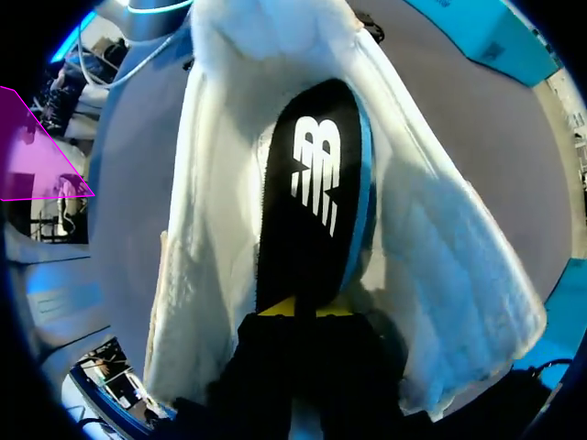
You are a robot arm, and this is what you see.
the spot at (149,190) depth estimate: 0.144 m
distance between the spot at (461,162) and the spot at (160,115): 0.308 m
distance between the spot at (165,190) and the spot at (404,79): 0.246 m
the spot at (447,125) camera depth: 0.122 m
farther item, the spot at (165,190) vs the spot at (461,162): The spot at (165,190)
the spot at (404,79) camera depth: 0.124 m
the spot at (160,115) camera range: 0.145 m
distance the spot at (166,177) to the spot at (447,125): 0.262 m
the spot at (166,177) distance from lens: 0.142 m
